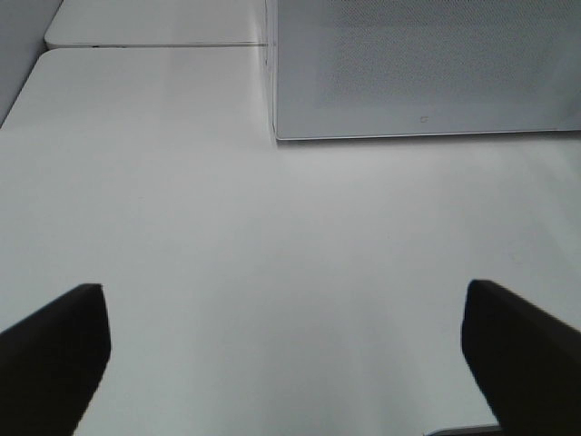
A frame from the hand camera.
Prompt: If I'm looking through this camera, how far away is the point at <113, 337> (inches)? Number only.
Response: 14.8

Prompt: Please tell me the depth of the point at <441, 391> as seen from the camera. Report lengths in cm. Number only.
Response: 35.1

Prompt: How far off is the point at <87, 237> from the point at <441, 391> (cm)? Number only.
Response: 34.7

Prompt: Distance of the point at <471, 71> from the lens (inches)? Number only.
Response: 18.1

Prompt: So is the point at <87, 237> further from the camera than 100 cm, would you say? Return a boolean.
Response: False

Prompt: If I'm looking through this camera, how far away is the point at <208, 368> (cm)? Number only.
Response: 36.0

